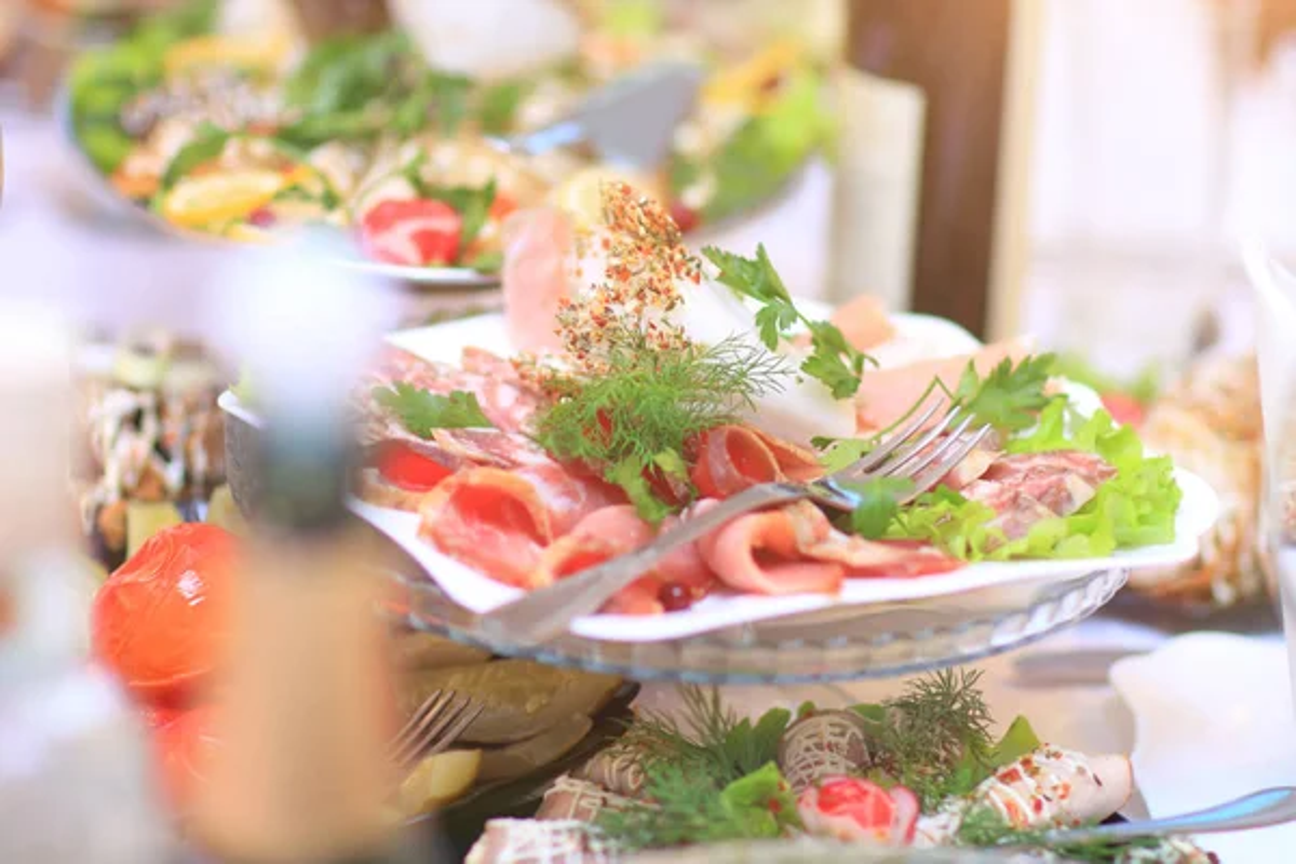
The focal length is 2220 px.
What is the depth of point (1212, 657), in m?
0.907
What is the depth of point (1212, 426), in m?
1.032
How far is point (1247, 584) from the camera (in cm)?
99.3
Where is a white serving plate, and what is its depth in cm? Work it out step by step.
Position in the image: (783, 605)
Endpoints: (230, 407), (1189, 554)
Size in pixels = √((1189 - 230)² + (554 - 407)²) = 970 px
True size ≈ 31.3 cm
Depth = focal length · true size / size in pixels = 2220 · 31.3 / 970 = 71.6 cm
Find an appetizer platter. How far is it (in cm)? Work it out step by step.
Position in the image: (731, 417)
Endpoints: (221, 400), (1197, 538)
Size in pixels = √((1197 - 221)² + (538 - 400)²) = 986 px
True size ≈ 34.4 cm
Depth = focal length · true size / size in pixels = 2220 · 34.4 / 986 = 77.5 cm
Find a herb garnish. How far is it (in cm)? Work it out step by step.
Position in the image: (653, 407)
Endpoints: (545, 448), (780, 359)
Size in pixels = √((780 - 545)² + (448 - 359)²) = 251 px
True size ≈ 8.9 cm
Depth = focal length · true size / size in pixels = 2220 · 8.9 / 251 = 78.7 cm
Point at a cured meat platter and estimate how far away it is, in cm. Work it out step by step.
Position in the image: (774, 623)
Endpoints: (238, 493), (1189, 554)
Size in pixels = √((1189 - 238)² + (554 - 493)²) = 953 px
True size ≈ 30.2 cm
Depth = focal length · true size / size in pixels = 2220 · 30.2 / 953 = 70.4 cm
